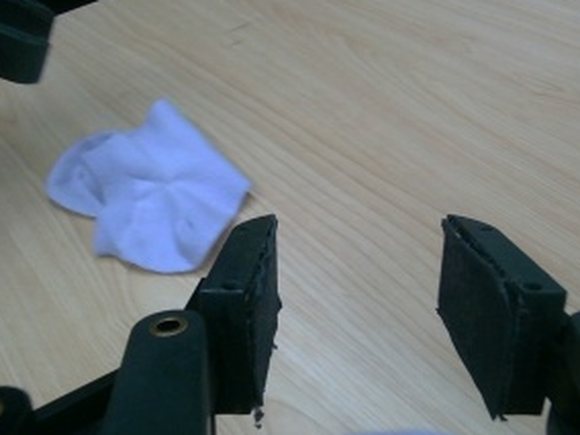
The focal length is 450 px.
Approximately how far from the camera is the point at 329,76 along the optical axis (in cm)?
32.5

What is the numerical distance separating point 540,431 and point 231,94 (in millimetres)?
269

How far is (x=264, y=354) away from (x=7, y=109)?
1.102ft

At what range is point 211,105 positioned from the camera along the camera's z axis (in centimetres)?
31.4

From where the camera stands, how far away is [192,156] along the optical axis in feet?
0.83

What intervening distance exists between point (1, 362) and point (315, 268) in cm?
14.5

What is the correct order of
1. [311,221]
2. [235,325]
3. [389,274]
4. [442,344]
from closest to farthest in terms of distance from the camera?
[235,325] < [442,344] < [389,274] < [311,221]

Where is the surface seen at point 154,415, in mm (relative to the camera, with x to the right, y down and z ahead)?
(-16, 23, 53)

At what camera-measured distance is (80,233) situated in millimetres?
247

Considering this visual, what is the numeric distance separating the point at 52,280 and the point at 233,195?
99 mm

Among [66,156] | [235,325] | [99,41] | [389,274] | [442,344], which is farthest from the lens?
[99,41]

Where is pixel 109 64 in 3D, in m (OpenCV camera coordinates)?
(-0.143, -0.122, 0.364)

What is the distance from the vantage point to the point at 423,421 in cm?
16.5

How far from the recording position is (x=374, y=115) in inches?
11.45

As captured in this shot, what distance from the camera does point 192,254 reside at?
0.22 m

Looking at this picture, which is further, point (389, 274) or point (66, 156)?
point (66, 156)

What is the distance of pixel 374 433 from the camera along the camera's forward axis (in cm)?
16.5

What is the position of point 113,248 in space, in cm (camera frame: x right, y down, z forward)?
(-8.9, 1.6, 23.2)

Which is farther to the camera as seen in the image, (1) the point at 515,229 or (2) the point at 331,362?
(1) the point at 515,229

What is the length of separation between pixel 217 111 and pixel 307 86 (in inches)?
2.61

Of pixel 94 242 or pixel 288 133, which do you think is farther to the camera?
pixel 288 133

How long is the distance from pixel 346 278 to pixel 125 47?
0.947 feet

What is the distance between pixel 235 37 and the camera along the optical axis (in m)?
0.38
